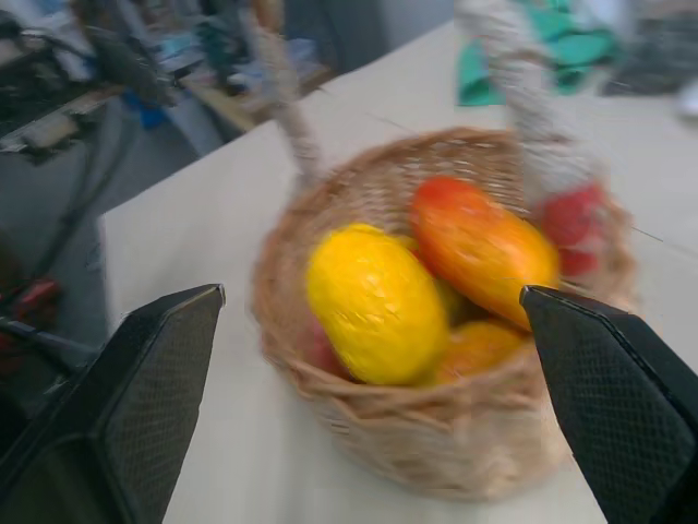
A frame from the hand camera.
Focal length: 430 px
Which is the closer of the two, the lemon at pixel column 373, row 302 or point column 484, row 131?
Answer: the lemon at pixel column 373, row 302
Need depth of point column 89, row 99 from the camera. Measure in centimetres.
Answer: 20.8 cm
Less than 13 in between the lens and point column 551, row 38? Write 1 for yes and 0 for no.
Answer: 0
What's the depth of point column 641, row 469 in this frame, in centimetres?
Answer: 6.2 cm
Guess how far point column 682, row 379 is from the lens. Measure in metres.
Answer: 0.060 m
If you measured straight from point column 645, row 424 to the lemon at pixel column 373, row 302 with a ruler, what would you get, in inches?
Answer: 5.2 in
